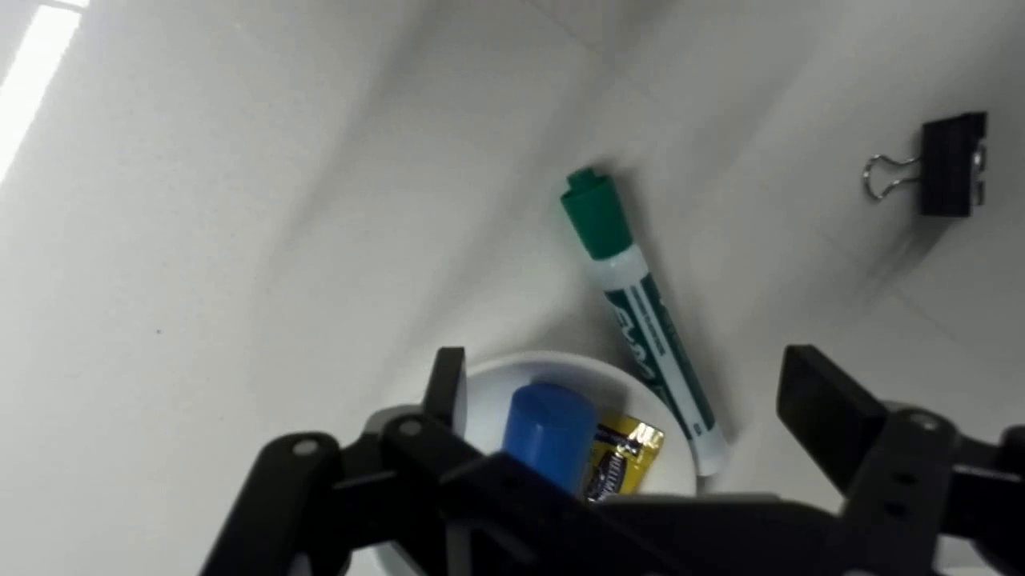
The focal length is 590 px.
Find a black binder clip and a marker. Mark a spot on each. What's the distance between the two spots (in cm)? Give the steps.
Black binder clip: at (951, 158), depth ≈ 19.5 cm
Marker: at (592, 205), depth ≈ 18.3 cm
Difference across the image ≈ 12.1 cm
Depth difference = 19.5 - 18.3 = 1.2 cm
Total distance = sqrt(difference across the image^2 + depth difference^2) = sqrt(12.1^2 + 1.2^2) = 12.2 cm
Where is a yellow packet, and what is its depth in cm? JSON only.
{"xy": [628, 438], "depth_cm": 21.5}
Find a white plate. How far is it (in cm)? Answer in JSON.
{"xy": [571, 370], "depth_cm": 20.0}
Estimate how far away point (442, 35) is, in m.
0.179
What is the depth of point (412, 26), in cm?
17.7
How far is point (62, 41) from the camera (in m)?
0.170
